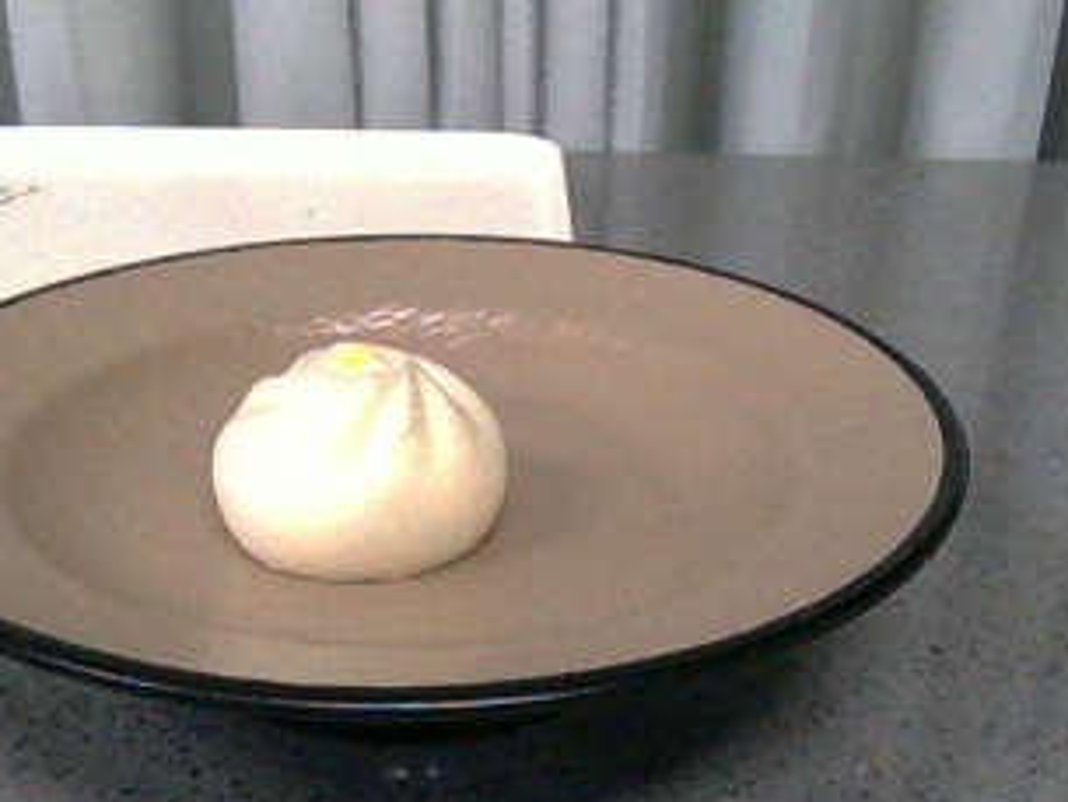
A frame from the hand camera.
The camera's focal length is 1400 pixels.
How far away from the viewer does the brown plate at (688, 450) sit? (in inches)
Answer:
12.5 inches
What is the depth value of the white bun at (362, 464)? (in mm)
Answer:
257 millimeters
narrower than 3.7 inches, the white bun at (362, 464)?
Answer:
yes
